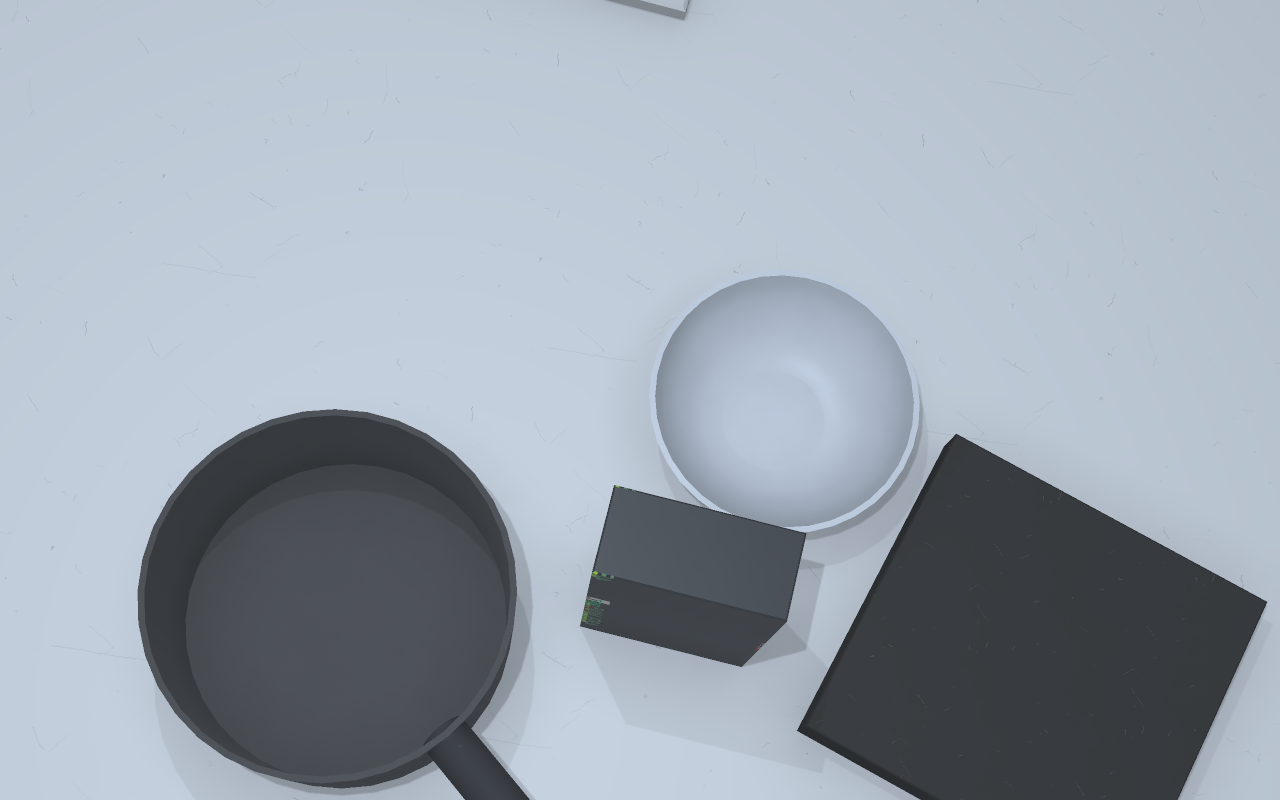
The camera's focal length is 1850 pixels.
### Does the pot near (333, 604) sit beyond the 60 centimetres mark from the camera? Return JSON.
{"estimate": true}

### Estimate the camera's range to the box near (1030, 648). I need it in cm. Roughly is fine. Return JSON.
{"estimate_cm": 91}

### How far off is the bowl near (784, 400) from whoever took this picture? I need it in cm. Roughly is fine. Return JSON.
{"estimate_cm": 97}

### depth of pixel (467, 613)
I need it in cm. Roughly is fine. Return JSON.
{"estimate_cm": 93}

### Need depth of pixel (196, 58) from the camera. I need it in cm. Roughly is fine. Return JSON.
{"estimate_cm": 100}

